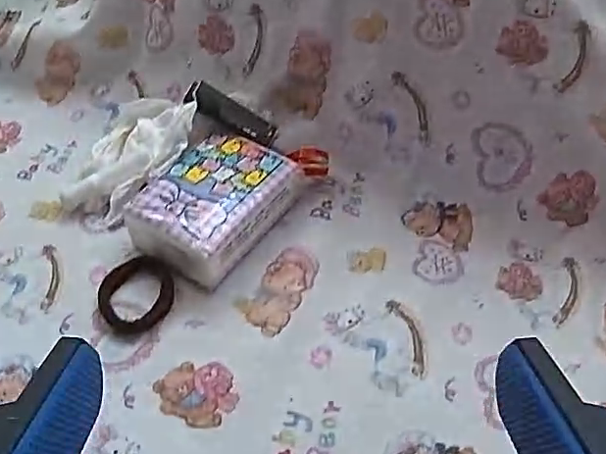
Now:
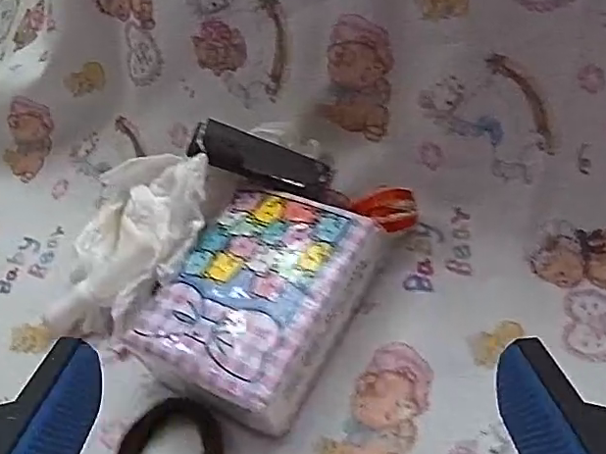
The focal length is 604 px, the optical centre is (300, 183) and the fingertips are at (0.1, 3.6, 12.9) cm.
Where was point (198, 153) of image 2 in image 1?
[191, 101]
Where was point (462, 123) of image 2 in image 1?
[369, 114]
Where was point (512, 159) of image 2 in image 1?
[400, 145]
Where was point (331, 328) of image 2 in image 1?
[258, 228]
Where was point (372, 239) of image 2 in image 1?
[294, 177]
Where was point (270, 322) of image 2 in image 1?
[220, 209]
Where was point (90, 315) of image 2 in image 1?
[92, 200]
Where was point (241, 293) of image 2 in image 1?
[205, 191]
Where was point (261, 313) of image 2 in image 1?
[216, 203]
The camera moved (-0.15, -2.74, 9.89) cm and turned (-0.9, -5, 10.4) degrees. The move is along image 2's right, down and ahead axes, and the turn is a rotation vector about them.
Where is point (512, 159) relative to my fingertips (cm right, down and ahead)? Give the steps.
In image 1: (400, 145)
Lens distortion: too large to triangulate
Depth ~ 19.9 cm
Right of the camera ~ 7.3 cm
Down from the camera ~ -0.8 cm
Offset = (right, down, depth) - fingertips = (7.3, -0.8, 19.9) - (0.1, 3.6, 12.9) = (7.2, -4.4, 7.0) cm
Would closing now pinch that exact spot? no
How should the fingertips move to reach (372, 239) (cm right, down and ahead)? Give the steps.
In image 1: (294, 177)
Lens distortion: small
Without the rotation = (294, 177) rotated by (0.9, 5, -10.4) degrees = (345, 164)
Disparity in y = 164 - 239 = -75 px
Pixels from centre = 164 - 183 = -19 px
Depth = (focal length * move down - pixels from centre * move ahead) / disparity = (604 * (-2.74) - (-19) * 9.89) / (-75) = (-1654.96 - (-187.91)) / (-75) = -1467.05 / (-75) = 19.6 cm
Right of the camera = (x - centre x) * depth / focal length = (372 - 300) * 19.6 / 604 = 2.3 cm
Down from the camera = (y - centre y) * depth / focal length = (239 - 183) * 19.6 / 604 = 1.8 cm
Offset = (right, down, depth) - fingertips = (2.3, 1.8, 19.6) - (0.1, 3.6, 12.9) = (2.2, -1.8, 6.7) cm
Would closing now pinch that exact spot? no
